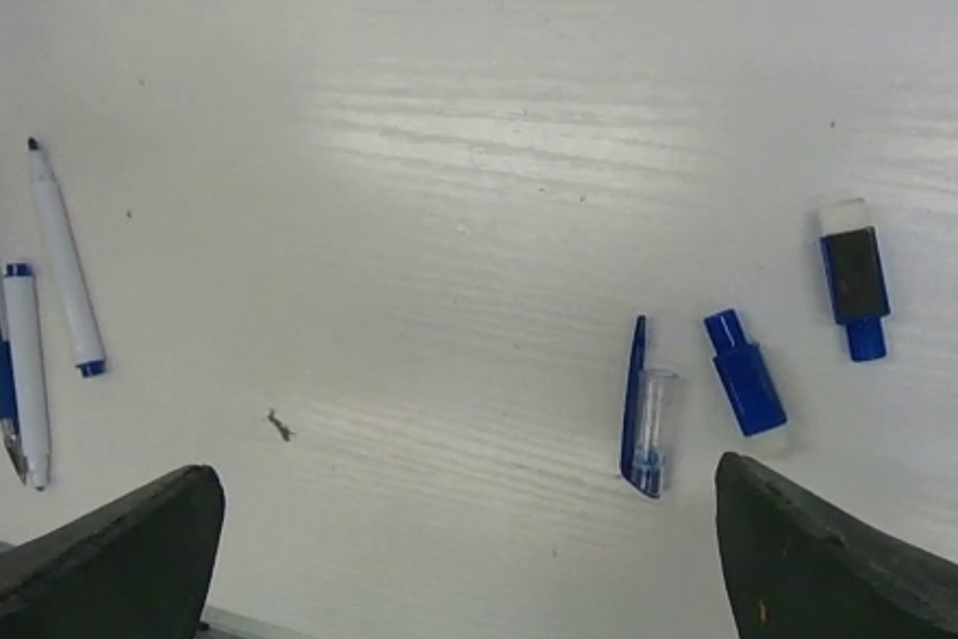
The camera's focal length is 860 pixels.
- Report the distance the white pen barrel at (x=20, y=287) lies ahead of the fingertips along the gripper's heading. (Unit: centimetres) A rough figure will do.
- 14cm.
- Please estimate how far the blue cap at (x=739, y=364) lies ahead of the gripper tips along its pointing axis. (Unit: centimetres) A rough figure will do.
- 6cm.
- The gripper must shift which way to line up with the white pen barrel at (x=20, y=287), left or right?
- Left.
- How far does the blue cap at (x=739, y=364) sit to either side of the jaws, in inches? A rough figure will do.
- Right by 3in.
